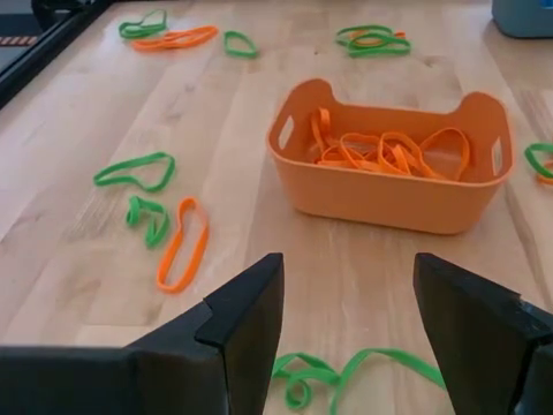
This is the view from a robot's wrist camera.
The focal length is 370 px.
Would the blue basket at (527,17) be cut away before the middle if you cropped the photo bit by bit from its left side? -> No
Hit the blue basket at (527,17) from its right side, as seen in the image: would it move toward the picture's middle? -> Yes
